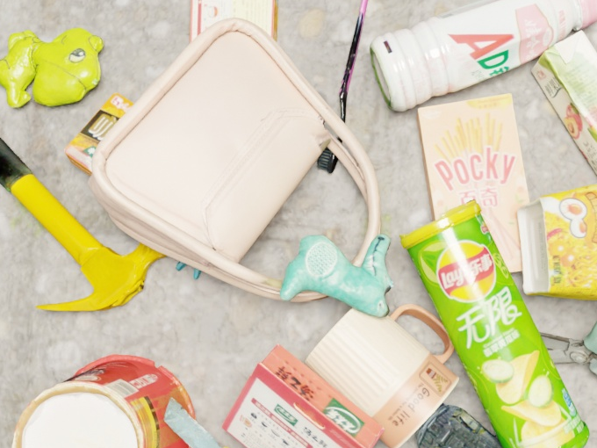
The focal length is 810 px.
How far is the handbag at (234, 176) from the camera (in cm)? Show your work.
Edge pixels: (167, 68), (361, 263)
Physical size ≈ 23.2 cm
Apparent size = √((361 - 167)² + (263 - 68)²) = 275 px
Depth = focal length × physical size / apparent size = 810 × 23.2 / 275 = 68.3 cm
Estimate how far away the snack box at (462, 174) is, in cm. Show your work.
Edge pixels: (482, 97), (512, 272)
Physical size ≈ 15.7 cm
Apparent size = √((512 - 482)² + (272 - 97)²) = 178 px
Depth = focal length × physical size / apparent size = 810 × 15.7 / 178 = 71.4 cm
